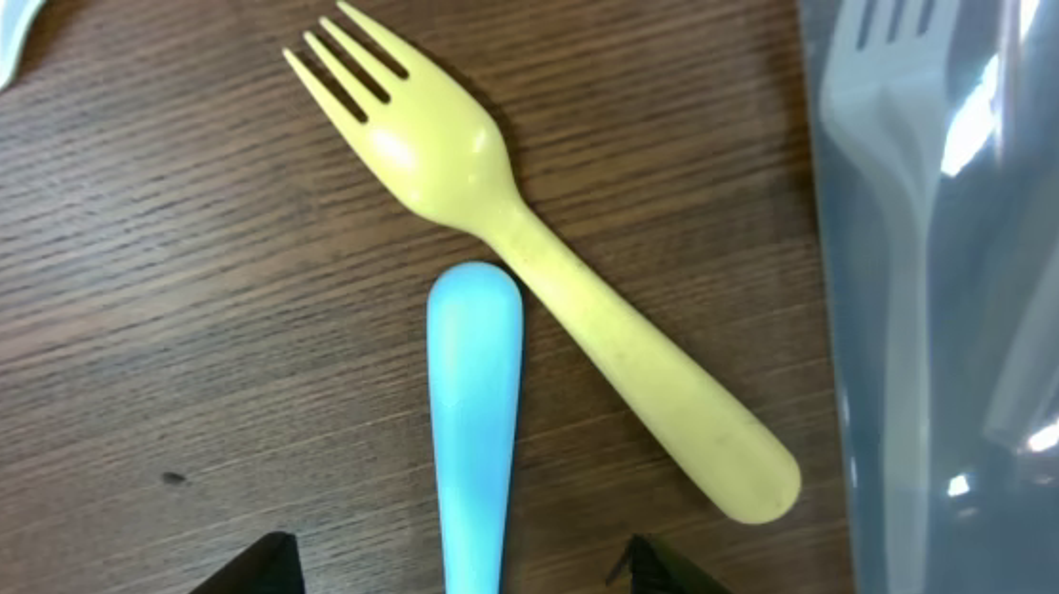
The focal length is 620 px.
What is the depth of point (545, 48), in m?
0.137
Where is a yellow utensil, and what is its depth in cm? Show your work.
Location: (427, 143)
Opposite edges: (387, 101), (791, 504)
Apparent size = √((791 − 387)² + (504 − 101)²) = 571 px
Actual size ≈ 13.6 cm
Depth = focal length × actual size ÷ apparent size = 620 × 13.6 ÷ 571 = 14.8 cm
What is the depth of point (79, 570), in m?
0.163
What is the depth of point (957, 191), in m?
0.145
